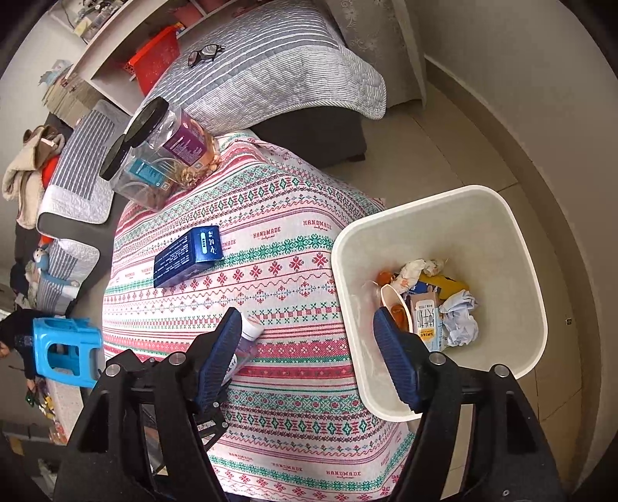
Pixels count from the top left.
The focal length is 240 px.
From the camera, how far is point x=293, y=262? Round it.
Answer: Around 28 cm.
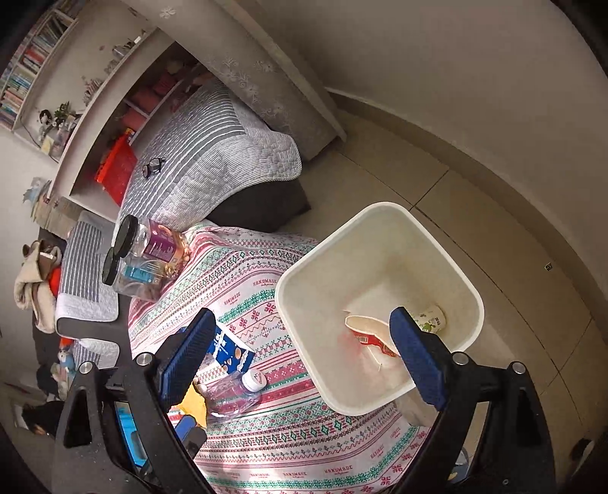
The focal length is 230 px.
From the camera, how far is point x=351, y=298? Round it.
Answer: Around 49 cm.
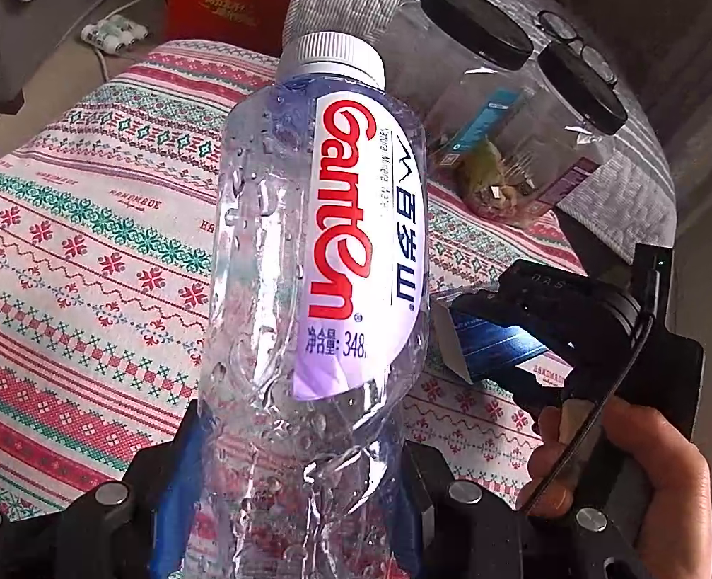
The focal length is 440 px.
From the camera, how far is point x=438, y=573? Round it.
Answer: Around 6 cm.
